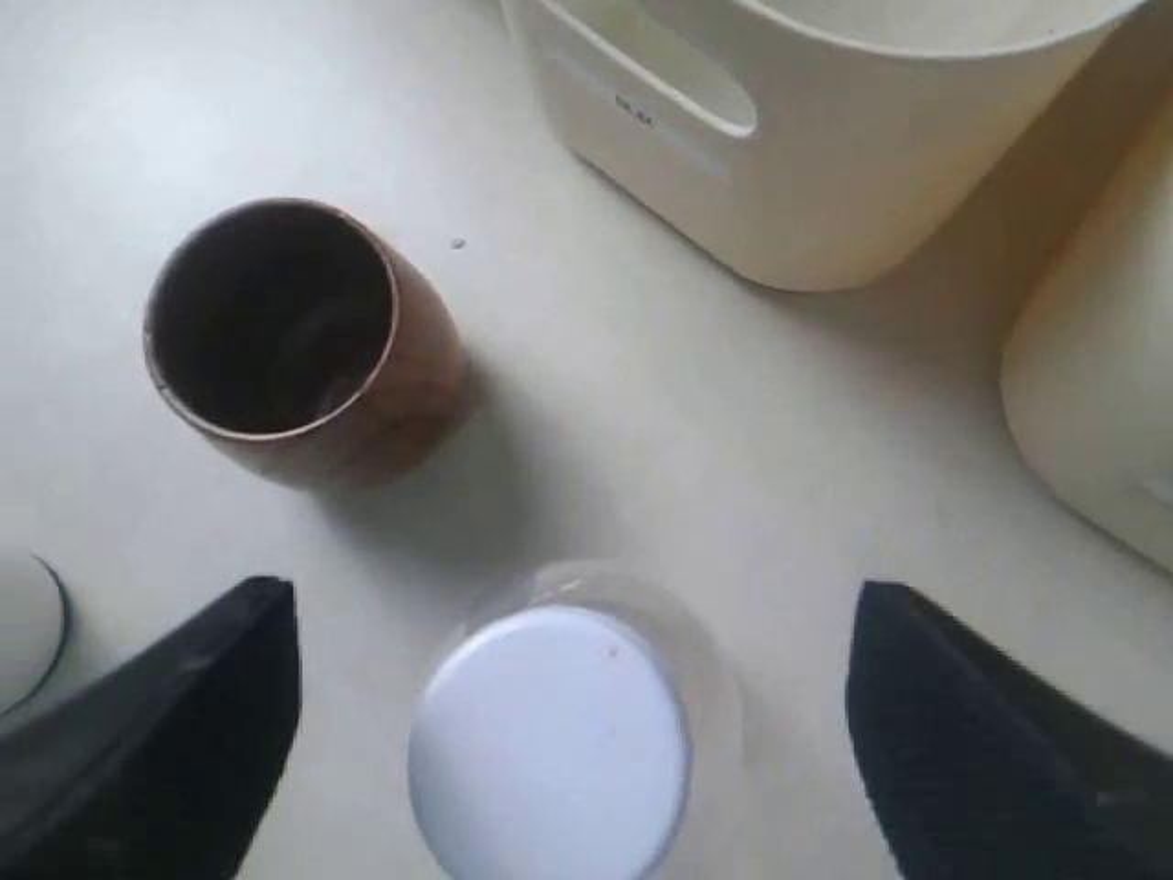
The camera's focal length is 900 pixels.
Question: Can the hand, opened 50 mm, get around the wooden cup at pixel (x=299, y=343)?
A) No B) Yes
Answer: A) No

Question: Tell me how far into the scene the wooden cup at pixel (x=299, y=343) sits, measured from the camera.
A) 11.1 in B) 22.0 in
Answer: A) 11.1 in

